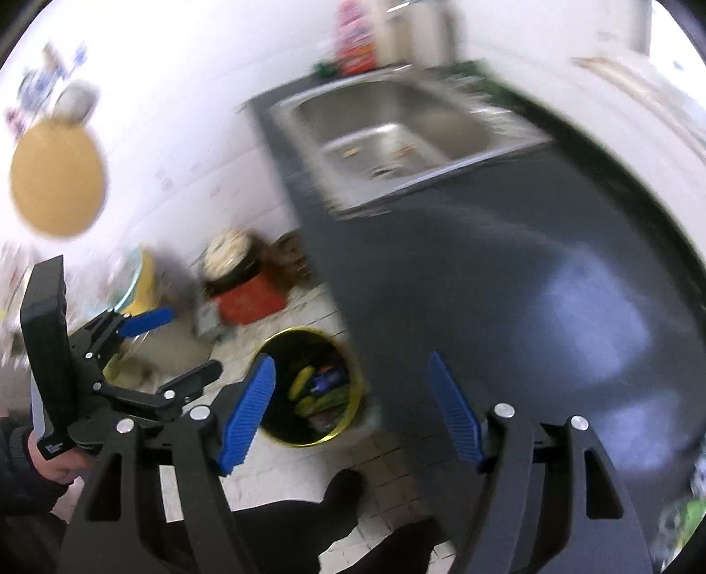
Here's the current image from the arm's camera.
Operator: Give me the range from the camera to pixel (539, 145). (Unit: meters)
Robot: 0.35 meters.
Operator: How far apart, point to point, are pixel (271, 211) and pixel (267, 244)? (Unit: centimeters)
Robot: 16 centimeters.
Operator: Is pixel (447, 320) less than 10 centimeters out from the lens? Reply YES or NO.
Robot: NO.
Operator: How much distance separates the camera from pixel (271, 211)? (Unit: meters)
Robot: 1.09 meters.
